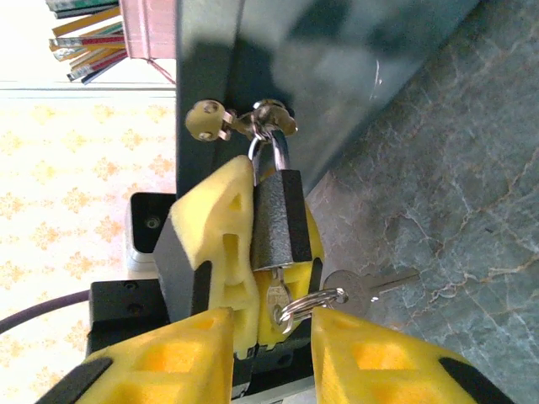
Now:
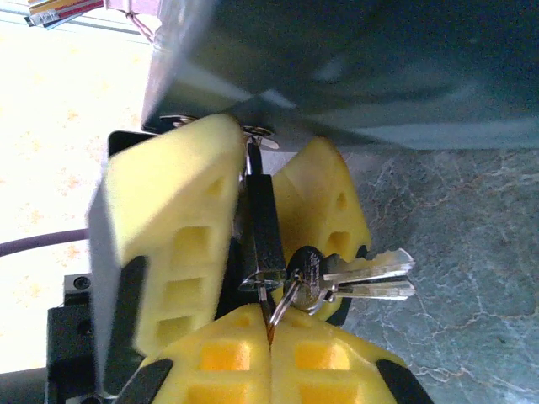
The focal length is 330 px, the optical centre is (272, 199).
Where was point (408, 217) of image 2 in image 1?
[396, 154]
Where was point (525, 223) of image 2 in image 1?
[484, 115]
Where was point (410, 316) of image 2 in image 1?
[415, 246]
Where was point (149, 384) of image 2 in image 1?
on the gripper
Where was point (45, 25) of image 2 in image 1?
[82, 80]
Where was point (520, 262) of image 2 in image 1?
[487, 151]
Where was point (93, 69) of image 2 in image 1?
[127, 126]
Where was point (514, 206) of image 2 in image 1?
[474, 104]
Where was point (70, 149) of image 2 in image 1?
[111, 199]
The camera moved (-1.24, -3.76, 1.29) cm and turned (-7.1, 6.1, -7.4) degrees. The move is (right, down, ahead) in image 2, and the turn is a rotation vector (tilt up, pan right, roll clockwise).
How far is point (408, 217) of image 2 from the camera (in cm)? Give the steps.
Same point in image 1: (396, 154)
Lens distortion: small
Corrected for the turn = (396, 154) rotated by (7.1, -6.1, 7.4) degrees = (367, 128)
Shift in y = 128 - 217 = -89 px
Pixels from centre = 128 - 199 = -71 px
Depth = (focal length * move down - pixels from centre * move ahead) / shift = (330 * (-3.76) - (-71) * 1.29) / (-89) = (-1240.8 - (-91.59)) / (-89) = -1149.21 / (-89) = 12.9 cm
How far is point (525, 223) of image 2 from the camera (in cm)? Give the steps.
Same point in image 1: (484, 115)
Lens distortion: small
Corrected for the turn = (484, 115) rotated by (7.1, -6.1, 7.4) degrees = (455, 102)
Shift in y = 102 - 223 = -121 px
Pixels from centre = 102 - 199 = -97 px
Depth = (focal length * move down - pixels from centre * move ahead) / shift = (330 * (-3.76) - (-97) * 1.29) / (-121) = (-1240.8 - (-125.13)) / (-121) = -1115.67 / (-121) = 9.2 cm
